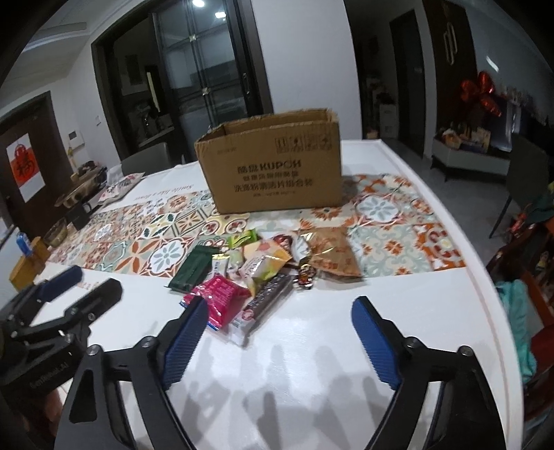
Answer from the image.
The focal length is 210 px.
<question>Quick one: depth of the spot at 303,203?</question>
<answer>about 35.8 cm</answer>
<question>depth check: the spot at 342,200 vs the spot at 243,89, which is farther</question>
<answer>the spot at 243,89</answer>
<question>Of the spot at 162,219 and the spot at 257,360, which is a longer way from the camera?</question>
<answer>the spot at 162,219</answer>
